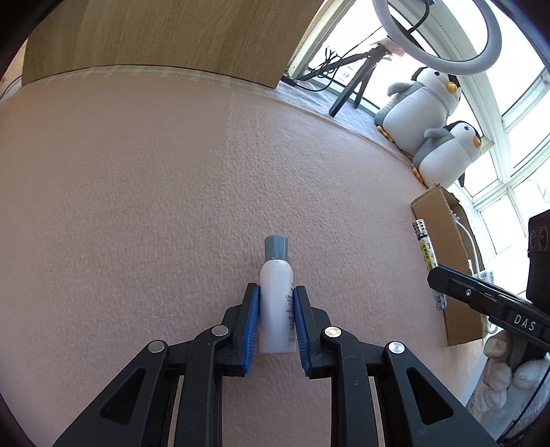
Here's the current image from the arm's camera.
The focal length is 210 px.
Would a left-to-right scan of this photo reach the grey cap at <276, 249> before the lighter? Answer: yes
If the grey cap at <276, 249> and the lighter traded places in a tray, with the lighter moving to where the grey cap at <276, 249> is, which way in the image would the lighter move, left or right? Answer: left
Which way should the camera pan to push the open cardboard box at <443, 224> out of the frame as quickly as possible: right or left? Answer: left
